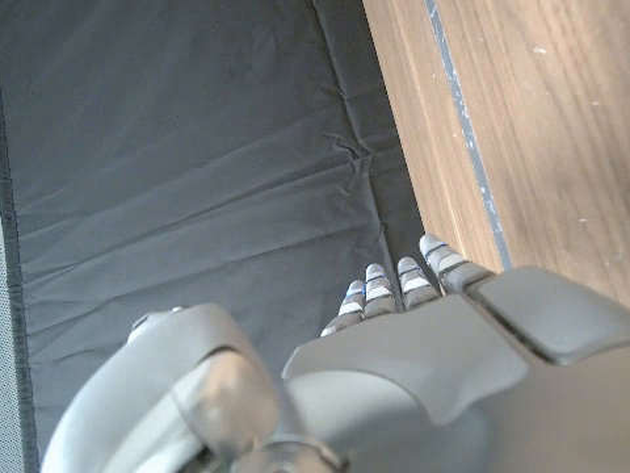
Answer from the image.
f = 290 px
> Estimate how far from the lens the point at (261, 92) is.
58.0 centimetres
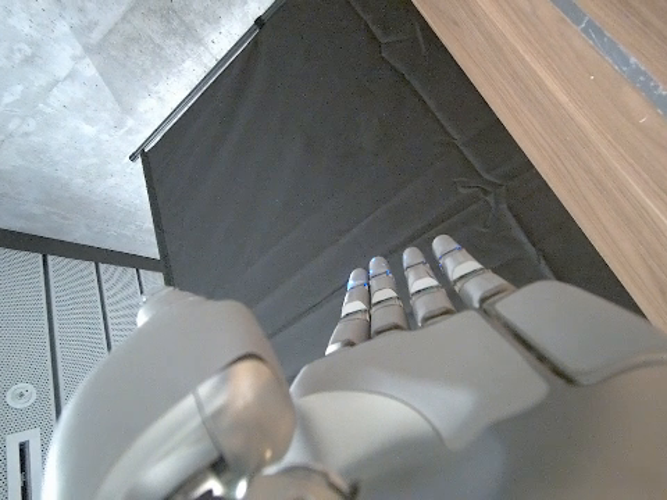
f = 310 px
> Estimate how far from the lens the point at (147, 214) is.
143.8 centimetres
